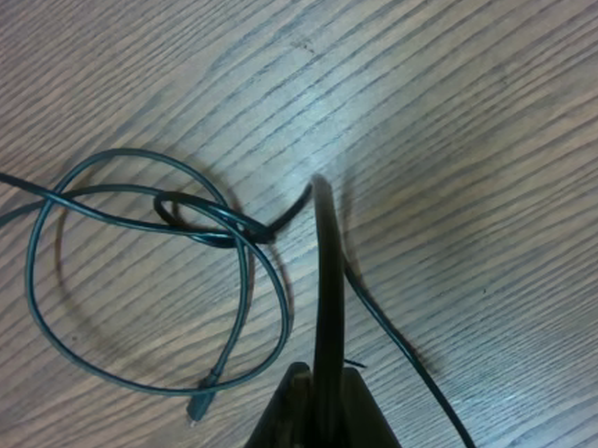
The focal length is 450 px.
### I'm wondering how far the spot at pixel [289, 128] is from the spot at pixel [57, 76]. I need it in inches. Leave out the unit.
5.4

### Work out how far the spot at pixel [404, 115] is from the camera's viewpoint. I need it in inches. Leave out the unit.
9.6

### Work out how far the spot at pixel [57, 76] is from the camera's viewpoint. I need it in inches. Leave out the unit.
10.6

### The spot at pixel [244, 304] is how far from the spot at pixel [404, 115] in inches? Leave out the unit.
5.6

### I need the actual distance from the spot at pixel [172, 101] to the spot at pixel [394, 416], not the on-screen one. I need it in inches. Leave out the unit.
9.1

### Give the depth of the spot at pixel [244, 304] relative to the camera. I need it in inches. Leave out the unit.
10.7

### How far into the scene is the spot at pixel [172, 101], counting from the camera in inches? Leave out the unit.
10.3

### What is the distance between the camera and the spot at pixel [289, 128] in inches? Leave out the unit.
10.0

